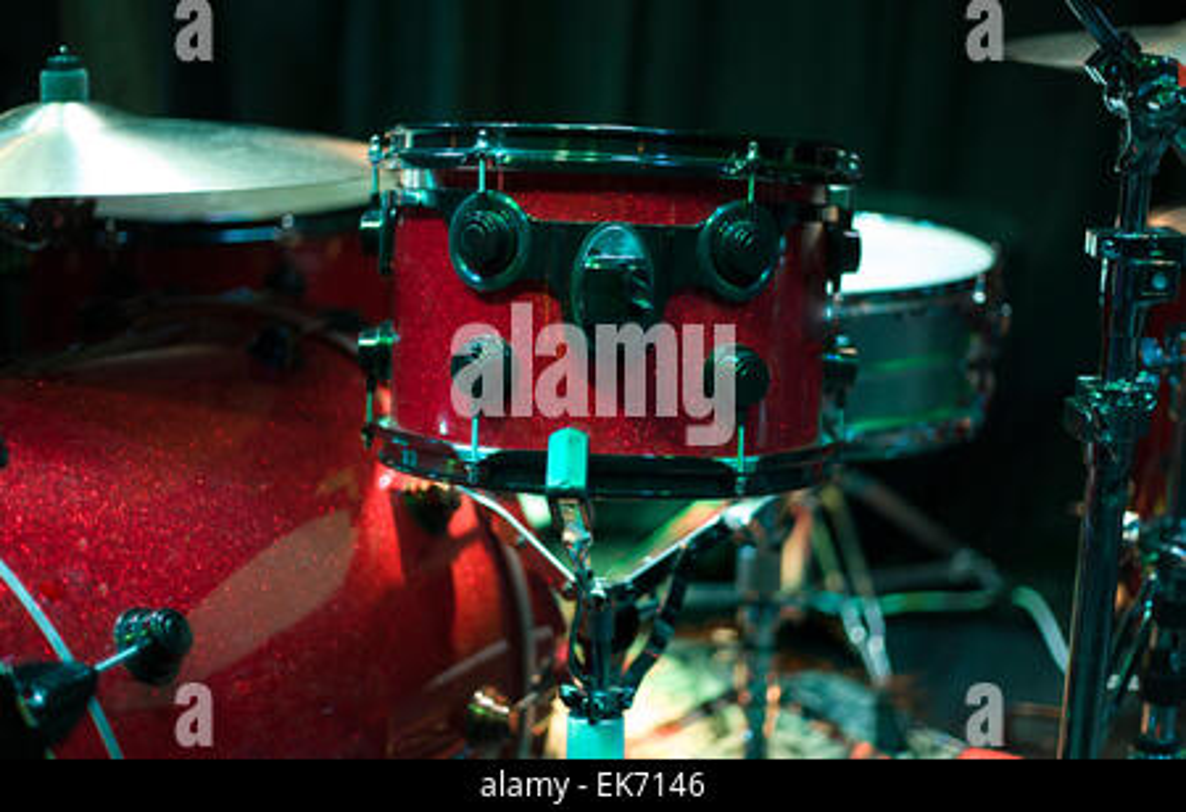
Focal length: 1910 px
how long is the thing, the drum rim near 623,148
around 0.27m
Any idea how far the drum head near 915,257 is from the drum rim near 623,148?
around 0.60m
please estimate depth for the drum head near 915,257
around 1.62m
